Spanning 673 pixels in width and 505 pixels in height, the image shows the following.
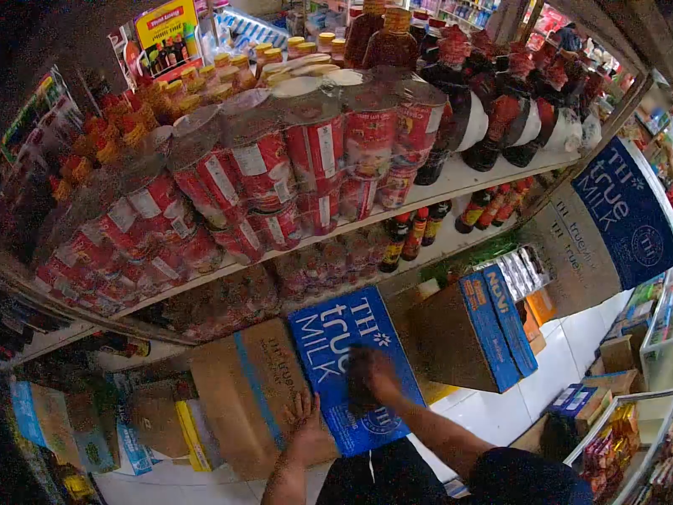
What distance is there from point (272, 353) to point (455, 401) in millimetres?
956

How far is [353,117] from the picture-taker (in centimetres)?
19.7

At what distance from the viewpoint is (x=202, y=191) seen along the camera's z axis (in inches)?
8.01

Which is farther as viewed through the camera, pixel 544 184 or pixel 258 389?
pixel 544 184

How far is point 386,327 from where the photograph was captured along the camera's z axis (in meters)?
0.65

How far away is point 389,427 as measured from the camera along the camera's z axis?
0.53m

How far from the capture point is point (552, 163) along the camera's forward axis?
15.86 inches

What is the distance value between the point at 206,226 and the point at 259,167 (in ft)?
0.33

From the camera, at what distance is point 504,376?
0.42 m

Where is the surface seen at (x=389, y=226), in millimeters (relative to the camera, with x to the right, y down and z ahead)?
(119, -58, 575)

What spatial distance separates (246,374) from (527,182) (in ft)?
3.31

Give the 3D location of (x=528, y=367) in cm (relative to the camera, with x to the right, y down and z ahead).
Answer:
(41.9, 26.0, 41.5)

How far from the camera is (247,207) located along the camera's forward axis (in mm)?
241

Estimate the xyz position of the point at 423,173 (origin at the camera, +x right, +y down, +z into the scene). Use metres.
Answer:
(0.129, -0.119, 0.359)

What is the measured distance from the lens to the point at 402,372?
60.5 centimetres

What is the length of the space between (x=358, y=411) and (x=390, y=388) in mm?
101

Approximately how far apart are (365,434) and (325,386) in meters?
0.16

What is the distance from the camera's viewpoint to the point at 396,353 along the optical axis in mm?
628

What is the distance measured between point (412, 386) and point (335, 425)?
22.3cm
